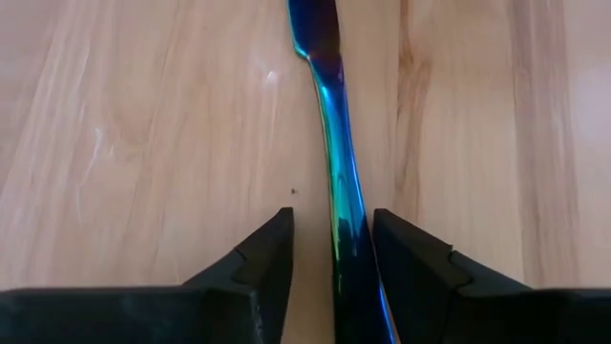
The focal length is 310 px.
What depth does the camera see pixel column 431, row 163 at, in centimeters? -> 10.5 cm
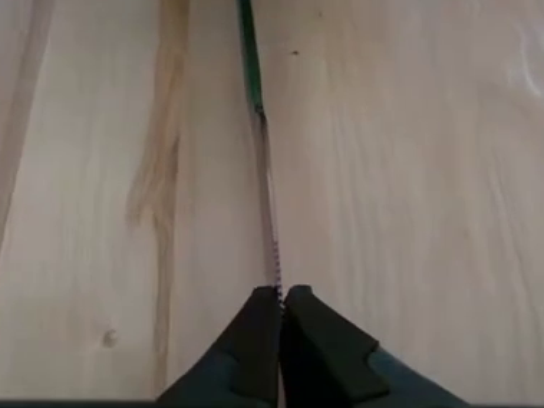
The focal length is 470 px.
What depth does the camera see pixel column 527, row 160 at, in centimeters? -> 14.5 cm
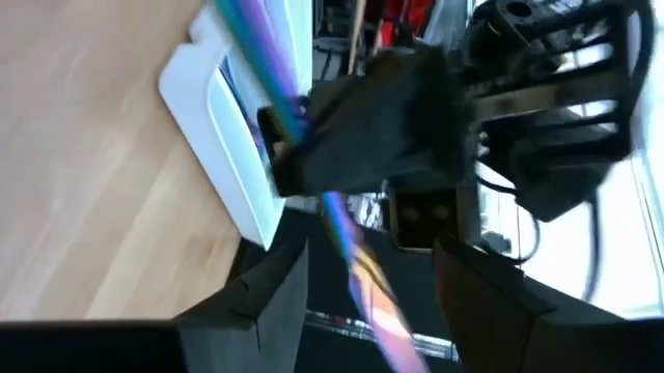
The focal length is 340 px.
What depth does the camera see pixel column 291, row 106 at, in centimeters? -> 10.3 cm
